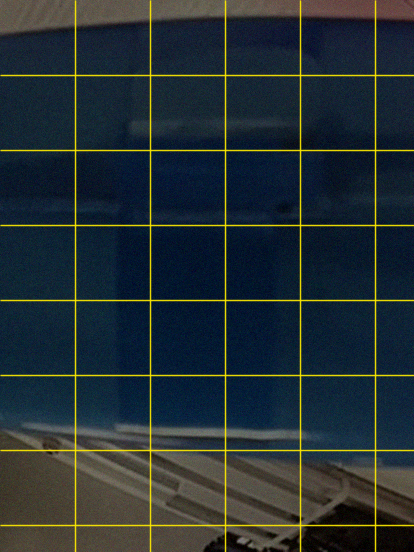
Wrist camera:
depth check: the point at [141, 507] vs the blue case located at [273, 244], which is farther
the point at [141, 507]
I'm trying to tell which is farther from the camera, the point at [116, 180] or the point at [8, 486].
the point at [8, 486]
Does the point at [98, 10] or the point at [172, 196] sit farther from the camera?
the point at [98, 10]
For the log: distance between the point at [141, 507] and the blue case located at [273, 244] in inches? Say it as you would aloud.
sixteen inches
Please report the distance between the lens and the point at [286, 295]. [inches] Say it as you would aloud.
two inches
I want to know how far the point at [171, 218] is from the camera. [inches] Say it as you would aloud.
two inches
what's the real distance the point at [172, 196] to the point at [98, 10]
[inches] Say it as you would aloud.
eight inches
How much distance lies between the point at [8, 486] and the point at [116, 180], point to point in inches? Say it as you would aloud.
seventeen inches
